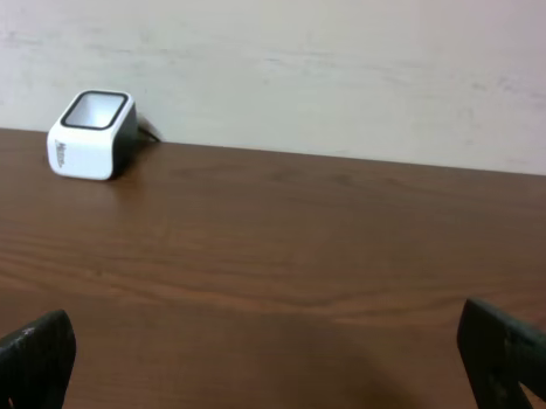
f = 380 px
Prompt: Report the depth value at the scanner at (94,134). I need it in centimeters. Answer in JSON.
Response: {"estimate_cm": 46.2}

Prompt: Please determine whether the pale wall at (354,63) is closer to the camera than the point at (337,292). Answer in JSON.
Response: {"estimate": false}

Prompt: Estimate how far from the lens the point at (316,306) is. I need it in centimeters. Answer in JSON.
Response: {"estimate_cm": 33.9}

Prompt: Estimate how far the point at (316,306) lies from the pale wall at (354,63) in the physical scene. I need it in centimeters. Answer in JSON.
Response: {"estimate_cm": 36.9}

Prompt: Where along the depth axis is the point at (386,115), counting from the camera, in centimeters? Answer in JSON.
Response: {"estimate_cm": 58.7}

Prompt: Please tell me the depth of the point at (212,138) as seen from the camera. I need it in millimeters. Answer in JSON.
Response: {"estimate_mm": 612}

